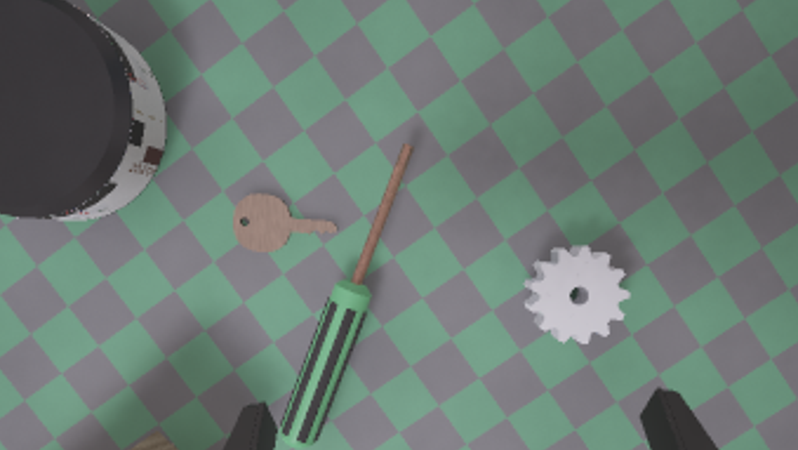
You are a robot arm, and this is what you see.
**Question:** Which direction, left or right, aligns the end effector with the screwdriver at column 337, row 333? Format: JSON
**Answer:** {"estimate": "left"}

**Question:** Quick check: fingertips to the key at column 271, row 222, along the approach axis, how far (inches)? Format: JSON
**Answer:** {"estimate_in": 4}

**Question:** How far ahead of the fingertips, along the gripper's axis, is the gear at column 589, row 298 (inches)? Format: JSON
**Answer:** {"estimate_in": 3}

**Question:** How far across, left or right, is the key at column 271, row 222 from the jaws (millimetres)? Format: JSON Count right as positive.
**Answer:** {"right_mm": -72}

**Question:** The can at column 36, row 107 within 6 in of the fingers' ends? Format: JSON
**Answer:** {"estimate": false}

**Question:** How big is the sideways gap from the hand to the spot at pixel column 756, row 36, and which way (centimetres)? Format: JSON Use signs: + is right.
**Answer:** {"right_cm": 14}

